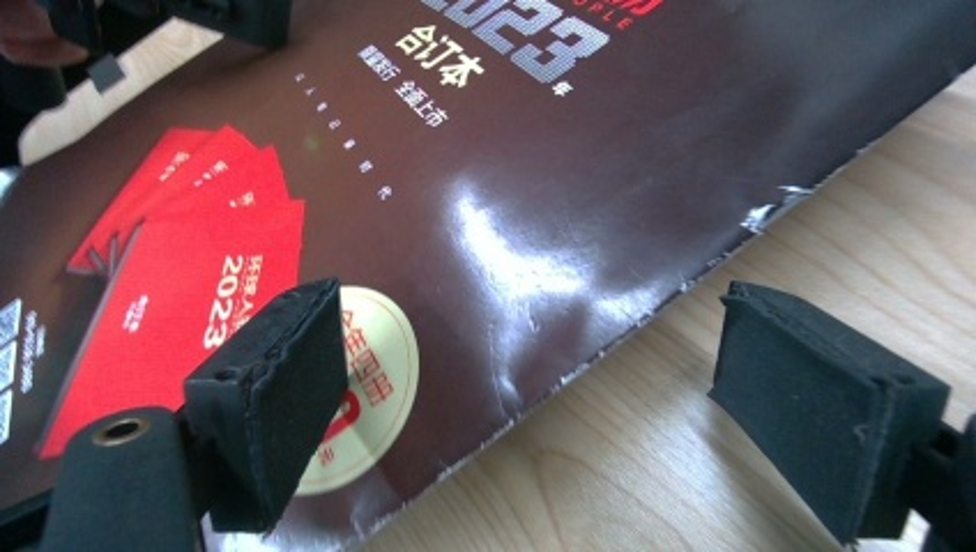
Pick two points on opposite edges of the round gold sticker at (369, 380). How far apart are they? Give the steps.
Actual span ≈ 3.5 cm
Edge pixels: (346, 483), (388, 297)
Span in the image = √((388 − 346)² + (483 − 297)²) = 191 px
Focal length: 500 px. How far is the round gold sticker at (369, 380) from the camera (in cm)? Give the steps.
Depth = focal length × actual span / span in the image = 500 × 3.5 / 191 = 9.2 cm
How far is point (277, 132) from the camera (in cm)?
16.4
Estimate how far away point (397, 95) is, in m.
0.153
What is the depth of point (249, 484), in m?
0.063
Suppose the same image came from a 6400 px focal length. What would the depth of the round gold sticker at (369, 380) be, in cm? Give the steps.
Depth = focal length × actual span / span in the image = 6400 × 3.5 / 191 = 117.3 cm
